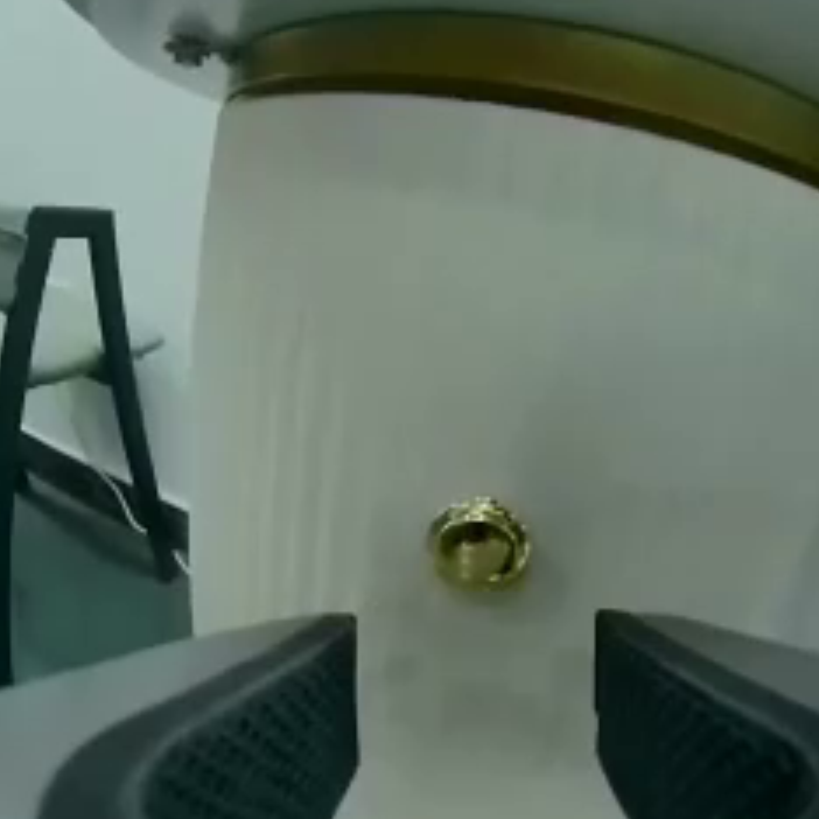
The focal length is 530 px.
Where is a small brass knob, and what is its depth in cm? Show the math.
Pixel: (477, 544)
Endpoints: (432, 549), (526, 538)
Span in pixels = √((526 − 432)² + (549 − 538)²) = 95 px
Physical span ≈ 2.8 cm
Distance = focal length × physical span / span in pixels = 530 × 2.8 / 95 = 15.6 cm
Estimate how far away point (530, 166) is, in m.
0.134
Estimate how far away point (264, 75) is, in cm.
17.0
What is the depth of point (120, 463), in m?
0.952
